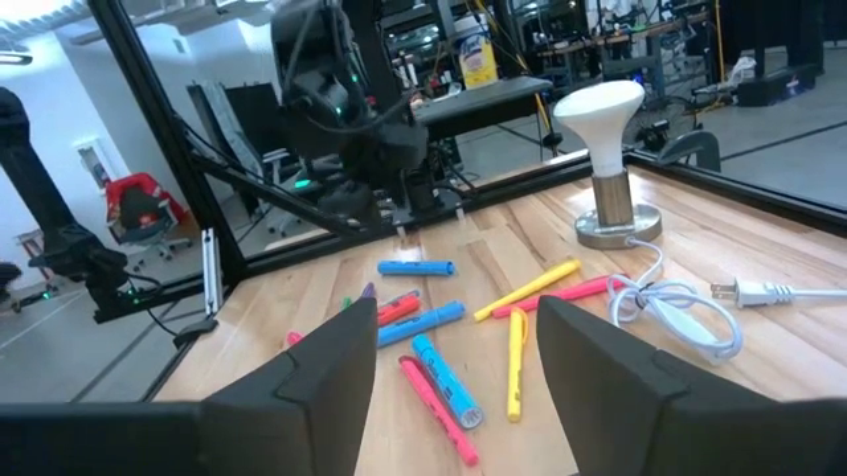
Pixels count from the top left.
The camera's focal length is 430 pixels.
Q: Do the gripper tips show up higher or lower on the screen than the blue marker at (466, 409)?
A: In the photo, the gripper tips appear higher than the blue marker at (466, 409).
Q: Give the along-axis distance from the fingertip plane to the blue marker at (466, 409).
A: In the gripper's forward direction, the gap from the tips to the blue marker at (466, 409) measures 152 mm.
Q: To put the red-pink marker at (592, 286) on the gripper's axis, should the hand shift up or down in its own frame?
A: In the tool frame, pointing straight at the red-pink marker at (592, 286) requires the gripper to move down.
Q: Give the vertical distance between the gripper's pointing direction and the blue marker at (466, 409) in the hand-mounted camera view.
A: The vertical component of the blue marker at (466, 409)'s offset from the gripper axis, in the wrist image, is 168 mm down.
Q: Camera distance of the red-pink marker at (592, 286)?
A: Looking through the camera, the red-pink marker at (592, 286) is about 422 mm away.
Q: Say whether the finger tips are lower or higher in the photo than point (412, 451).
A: The finger tips are higher in the photo.
